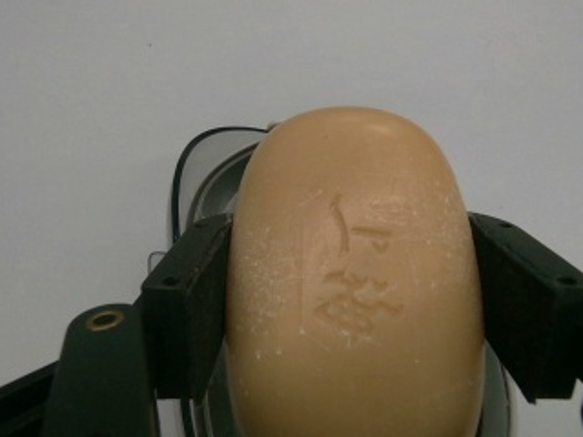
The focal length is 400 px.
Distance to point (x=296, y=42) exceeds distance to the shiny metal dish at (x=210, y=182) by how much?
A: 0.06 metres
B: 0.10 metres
B: 0.10 metres
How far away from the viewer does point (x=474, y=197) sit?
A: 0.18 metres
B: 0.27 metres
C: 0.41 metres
A: 0.18 metres
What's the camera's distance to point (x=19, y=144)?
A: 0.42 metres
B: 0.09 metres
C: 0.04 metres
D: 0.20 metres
D: 0.20 metres
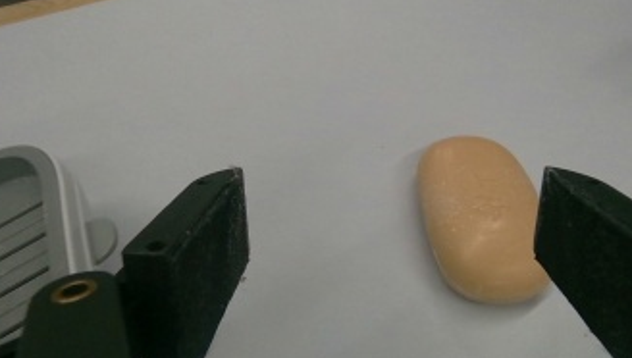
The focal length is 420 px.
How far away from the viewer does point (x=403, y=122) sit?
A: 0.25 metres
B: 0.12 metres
A: 0.25 metres
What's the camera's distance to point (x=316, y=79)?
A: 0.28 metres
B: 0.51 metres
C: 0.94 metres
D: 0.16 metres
A: 0.28 metres
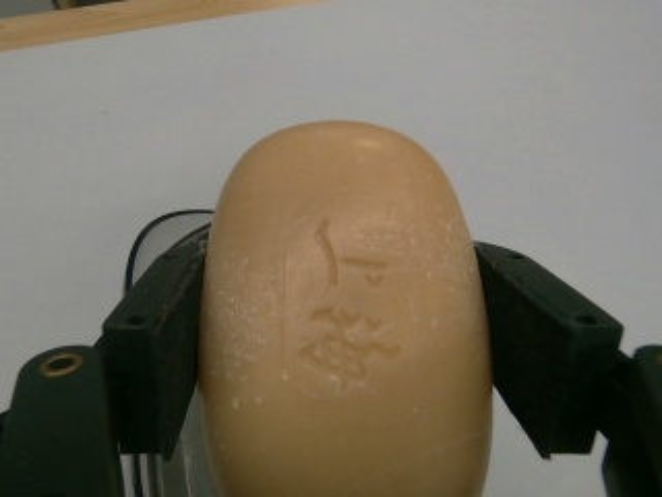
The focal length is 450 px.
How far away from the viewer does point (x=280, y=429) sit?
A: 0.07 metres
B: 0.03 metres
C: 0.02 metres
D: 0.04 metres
A: 0.07 metres
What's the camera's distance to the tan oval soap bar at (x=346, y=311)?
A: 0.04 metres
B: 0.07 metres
B: 0.07 metres
